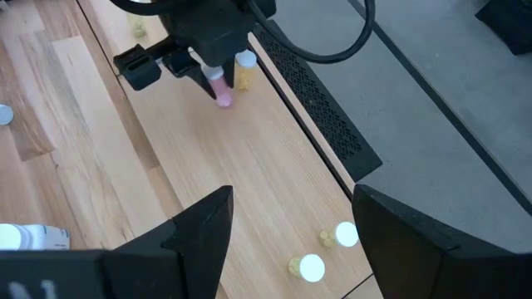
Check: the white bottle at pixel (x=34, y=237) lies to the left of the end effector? Yep.
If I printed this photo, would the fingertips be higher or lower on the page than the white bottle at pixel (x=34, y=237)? Higher.
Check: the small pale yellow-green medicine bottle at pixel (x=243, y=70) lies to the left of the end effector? Yep.
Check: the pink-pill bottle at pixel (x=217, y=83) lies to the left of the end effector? Yep.
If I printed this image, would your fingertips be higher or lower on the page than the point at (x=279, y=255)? Higher.
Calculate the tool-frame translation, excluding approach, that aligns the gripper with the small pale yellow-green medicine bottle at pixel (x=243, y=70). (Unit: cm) 4.7 left; 3.0 up
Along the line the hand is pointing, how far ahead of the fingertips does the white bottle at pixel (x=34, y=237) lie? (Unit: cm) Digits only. 12.9
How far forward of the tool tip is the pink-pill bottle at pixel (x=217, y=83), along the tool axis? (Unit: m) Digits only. 0.260
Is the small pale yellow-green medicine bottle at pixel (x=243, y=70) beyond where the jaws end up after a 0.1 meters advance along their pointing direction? Yep.
